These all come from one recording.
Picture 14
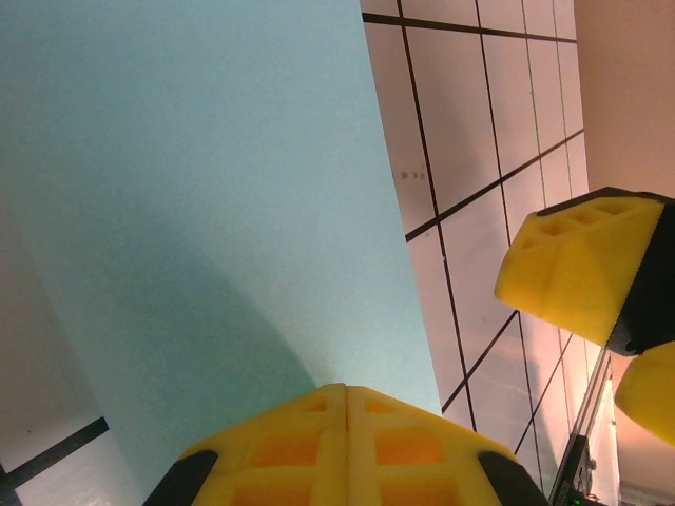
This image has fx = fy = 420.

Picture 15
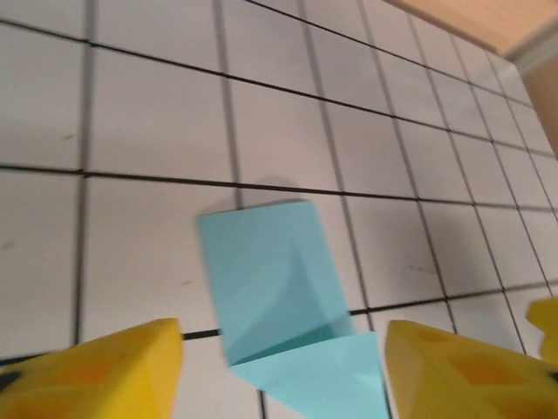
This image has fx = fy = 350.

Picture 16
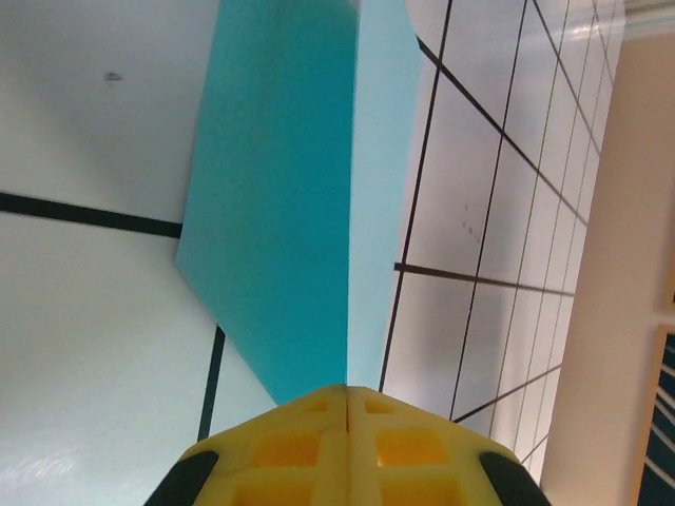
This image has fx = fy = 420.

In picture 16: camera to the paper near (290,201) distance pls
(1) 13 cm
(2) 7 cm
(1)
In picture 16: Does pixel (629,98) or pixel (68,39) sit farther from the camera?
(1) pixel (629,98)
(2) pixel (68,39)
(1)
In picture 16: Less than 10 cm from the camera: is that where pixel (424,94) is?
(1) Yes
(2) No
(2)
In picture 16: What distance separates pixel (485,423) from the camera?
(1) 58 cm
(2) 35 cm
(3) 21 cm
(2)
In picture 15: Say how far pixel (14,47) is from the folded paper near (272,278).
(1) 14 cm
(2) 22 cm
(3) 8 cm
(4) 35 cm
(2)
